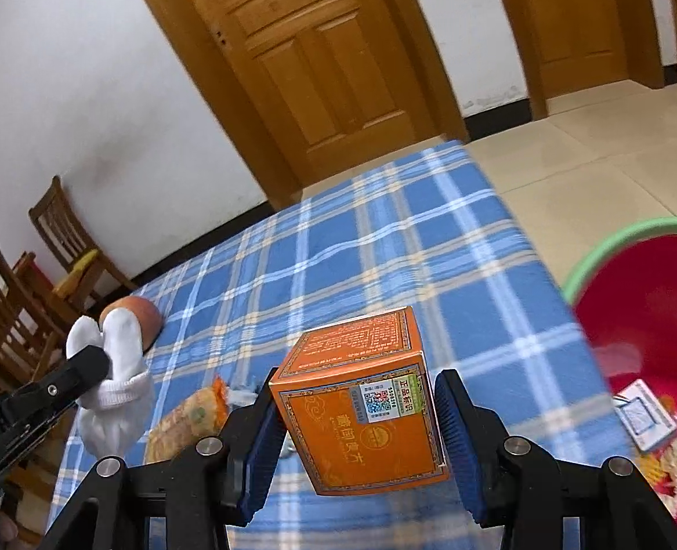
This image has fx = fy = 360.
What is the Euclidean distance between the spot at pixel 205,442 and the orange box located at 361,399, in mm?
approximately 42 mm
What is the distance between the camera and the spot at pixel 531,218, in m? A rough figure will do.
approximately 1.01 m
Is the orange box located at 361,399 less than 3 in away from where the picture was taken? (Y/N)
N
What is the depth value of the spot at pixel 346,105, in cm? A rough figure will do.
approximately 161 cm
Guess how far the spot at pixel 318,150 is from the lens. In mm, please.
approximately 1754 mm
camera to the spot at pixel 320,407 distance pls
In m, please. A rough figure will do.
approximately 0.09 m
